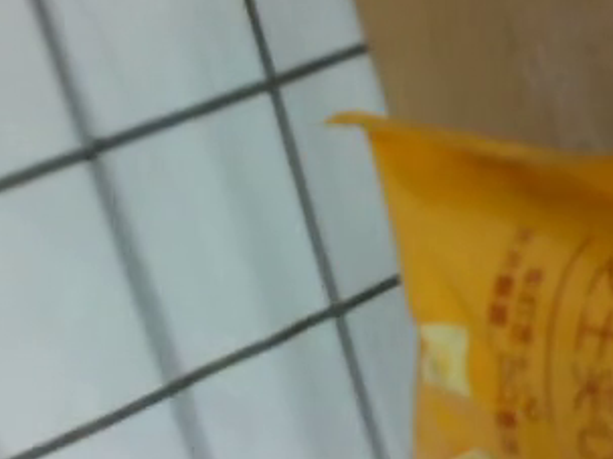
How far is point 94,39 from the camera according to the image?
0.260 metres

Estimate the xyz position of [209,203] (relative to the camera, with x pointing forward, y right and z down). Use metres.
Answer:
(0.283, -0.023, -0.006)

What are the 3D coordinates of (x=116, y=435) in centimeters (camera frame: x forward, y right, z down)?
(27.8, -4.4, 4.8)

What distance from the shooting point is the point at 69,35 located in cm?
25.7

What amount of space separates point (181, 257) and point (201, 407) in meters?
0.038

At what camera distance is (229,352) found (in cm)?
29.2

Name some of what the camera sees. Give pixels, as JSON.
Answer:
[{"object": "orange snack packet", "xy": [591, 415]}]

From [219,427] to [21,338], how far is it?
0.058 m

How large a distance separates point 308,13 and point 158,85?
0.146 feet

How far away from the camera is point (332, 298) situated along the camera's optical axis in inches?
12.09

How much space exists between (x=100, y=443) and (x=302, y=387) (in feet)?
0.183

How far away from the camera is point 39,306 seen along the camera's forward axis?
0.261m

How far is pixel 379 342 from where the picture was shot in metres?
0.316

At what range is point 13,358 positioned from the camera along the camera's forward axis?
0.853 ft

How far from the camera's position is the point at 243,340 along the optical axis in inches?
11.56
